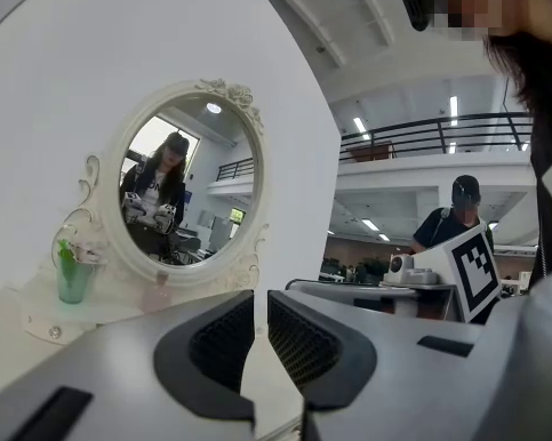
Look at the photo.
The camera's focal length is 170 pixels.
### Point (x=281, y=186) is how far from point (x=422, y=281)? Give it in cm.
Approx. 64.0 cm

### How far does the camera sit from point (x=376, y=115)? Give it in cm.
Approx. 419.7 cm

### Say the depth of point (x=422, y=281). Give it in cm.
Approx. 11.4 cm

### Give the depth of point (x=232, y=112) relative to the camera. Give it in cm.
Approx. 53.5 cm

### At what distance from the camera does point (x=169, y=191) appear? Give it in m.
Approx. 0.440 m

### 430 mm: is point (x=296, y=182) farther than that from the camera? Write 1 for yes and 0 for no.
1

